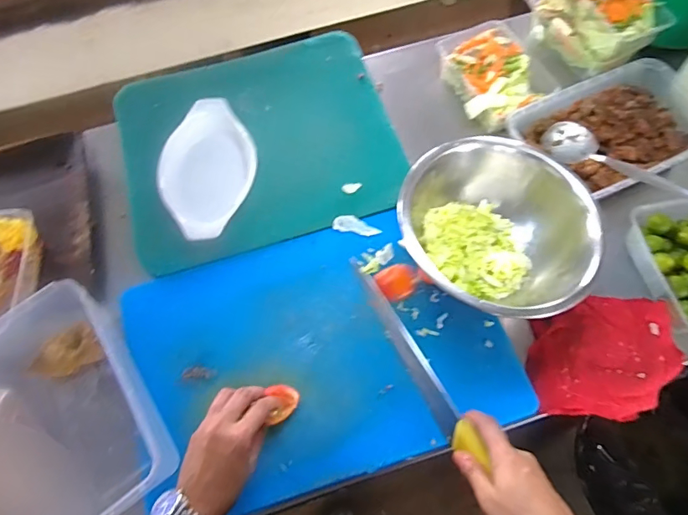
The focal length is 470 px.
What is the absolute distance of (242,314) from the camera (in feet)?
1.951

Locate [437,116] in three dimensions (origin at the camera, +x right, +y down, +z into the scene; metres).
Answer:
(0.145, -0.220, 0.739)

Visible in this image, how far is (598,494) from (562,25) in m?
0.821

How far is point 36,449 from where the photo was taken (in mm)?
544

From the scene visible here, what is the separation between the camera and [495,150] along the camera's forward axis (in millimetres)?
535

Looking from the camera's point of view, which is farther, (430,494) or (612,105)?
(430,494)

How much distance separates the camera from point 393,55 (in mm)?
798

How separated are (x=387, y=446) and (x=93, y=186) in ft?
1.772

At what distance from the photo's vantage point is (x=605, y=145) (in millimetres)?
676

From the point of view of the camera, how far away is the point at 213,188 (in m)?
0.634

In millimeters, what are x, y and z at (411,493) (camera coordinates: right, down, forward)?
(170, 597, 1198)

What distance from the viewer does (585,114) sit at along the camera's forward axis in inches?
26.25

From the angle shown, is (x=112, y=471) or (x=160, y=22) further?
(x=112, y=471)

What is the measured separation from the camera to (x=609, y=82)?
0.661 m

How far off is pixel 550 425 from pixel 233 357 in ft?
2.739

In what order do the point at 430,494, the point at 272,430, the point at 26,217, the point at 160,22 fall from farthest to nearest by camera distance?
the point at 430,494 → the point at 26,217 → the point at 272,430 → the point at 160,22

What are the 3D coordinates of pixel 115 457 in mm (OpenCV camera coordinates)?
(-258, 226, 535)

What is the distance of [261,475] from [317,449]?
0.066 meters

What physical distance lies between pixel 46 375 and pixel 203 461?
0.811 feet

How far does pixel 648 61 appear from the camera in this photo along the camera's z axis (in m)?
0.680

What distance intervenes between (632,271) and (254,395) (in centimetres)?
50.4

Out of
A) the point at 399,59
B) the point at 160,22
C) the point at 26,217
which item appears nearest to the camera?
the point at 160,22

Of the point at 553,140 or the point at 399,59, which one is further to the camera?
the point at 399,59
